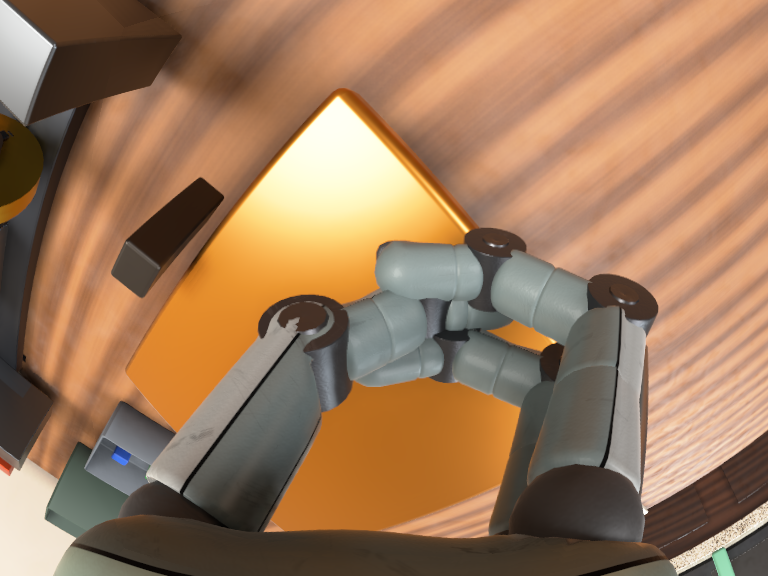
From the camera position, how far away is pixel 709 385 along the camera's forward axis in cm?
39.3

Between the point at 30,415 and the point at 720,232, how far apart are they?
0.833 metres

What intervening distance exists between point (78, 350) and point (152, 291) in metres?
0.176

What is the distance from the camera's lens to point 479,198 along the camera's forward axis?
0.258m

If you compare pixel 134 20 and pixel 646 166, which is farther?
pixel 646 166

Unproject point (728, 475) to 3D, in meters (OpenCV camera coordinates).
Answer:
(1.379, 0.751, 0.967)

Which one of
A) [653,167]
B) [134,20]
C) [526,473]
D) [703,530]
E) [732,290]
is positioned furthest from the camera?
[703,530]

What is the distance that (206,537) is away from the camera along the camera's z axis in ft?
0.113

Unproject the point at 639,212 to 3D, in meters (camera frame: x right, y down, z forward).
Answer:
(0.206, -0.061, 0.259)

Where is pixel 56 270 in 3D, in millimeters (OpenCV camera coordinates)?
(-330, -18, 290)

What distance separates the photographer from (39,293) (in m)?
0.306

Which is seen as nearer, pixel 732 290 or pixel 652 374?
pixel 732 290

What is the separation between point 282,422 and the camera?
0.062m

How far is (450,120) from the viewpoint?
0.748ft

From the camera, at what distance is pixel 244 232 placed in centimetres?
14.9

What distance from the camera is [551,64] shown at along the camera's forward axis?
0.665ft

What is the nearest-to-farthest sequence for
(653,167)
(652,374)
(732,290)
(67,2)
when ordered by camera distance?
1. (67,2)
2. (653,167)
3. (732,290)
4. (652,374)

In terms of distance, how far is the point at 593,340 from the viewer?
0.202 feet

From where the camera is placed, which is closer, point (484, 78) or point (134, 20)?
point (134, 20)

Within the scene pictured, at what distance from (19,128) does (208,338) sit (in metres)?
0.241

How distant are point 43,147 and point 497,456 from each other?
0.370m

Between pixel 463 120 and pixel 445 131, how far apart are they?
0.046 feet

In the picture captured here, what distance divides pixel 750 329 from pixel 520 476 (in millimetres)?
525
